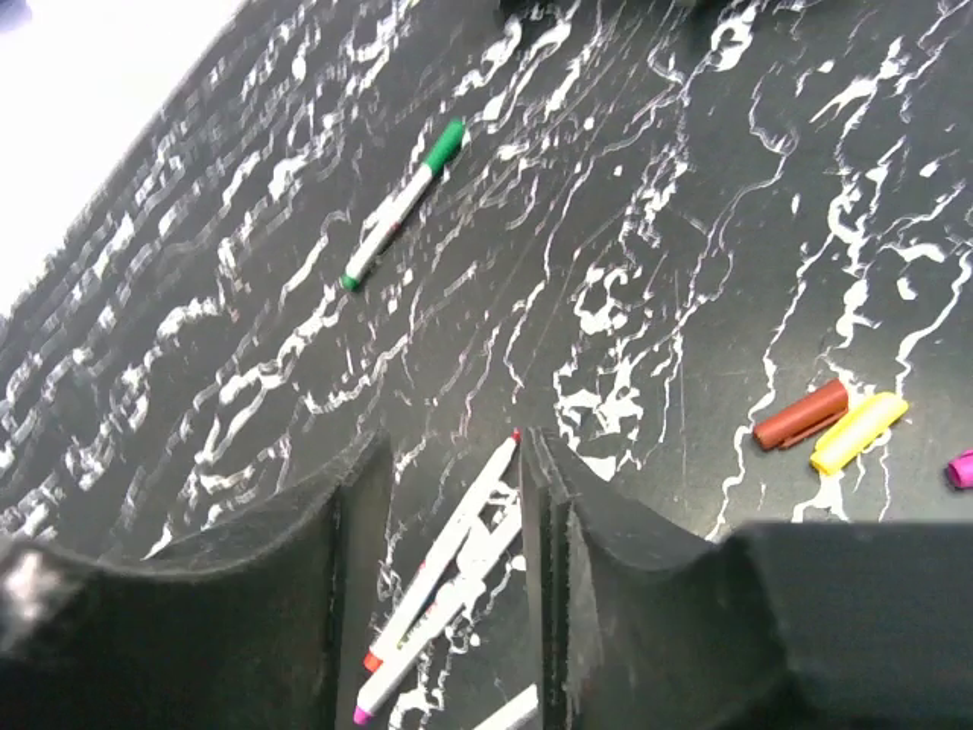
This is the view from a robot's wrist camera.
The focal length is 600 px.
Q1. If this image were shown on a transparent display and viewed from its front, is the brown cap at (823, 406) to the left or right of the green cap at (450, 140)? Answer in JSON.
A1. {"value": "right"}

Q2. If the camera were pointing due north, would the green cap at (450, 140) be west or east of the brown cap at (823, 406)? Answer in JSON.
A2. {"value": "west"}

Q3. Trimming the image upward from its lower edge, which of the brown cap at (823, 406) or the green cap at (450, 140) is the first to be trimmed off? Answer in JSON.
A3. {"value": "the brown cap"}

Q4. A rope from the camera is just long enough to reach the brown cap at (823, 406). Would it reach the green cap at (450, 140) too? Answer in JSON.
A4. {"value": "no"}

Q5. If this image loads line by line from the bottom up, which of the brown cap at (823, 406) or the green cap at (450, 140) appears on screen first? Answer in JSON.
A5. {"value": "the brown cap"}

